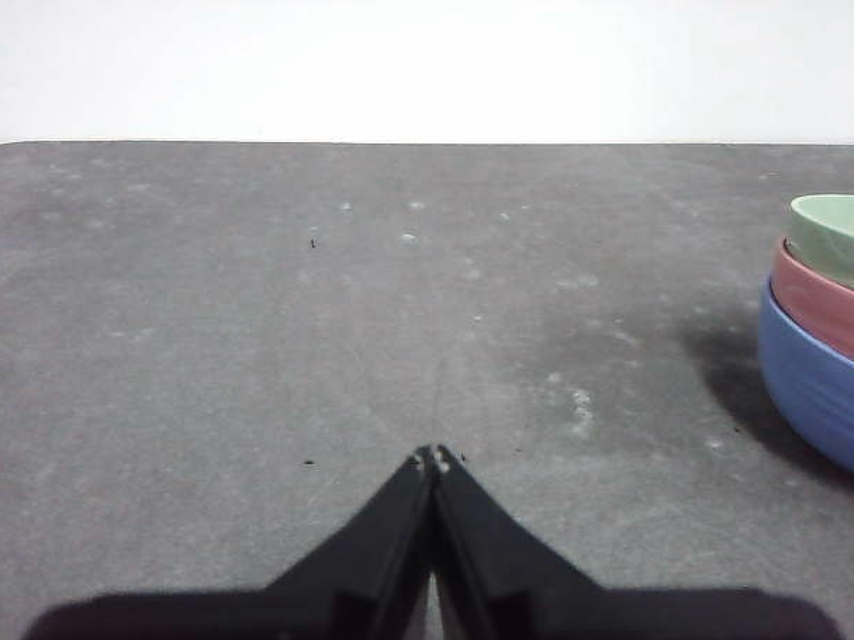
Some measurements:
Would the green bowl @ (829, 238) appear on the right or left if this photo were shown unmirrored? right
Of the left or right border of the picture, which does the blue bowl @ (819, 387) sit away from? left
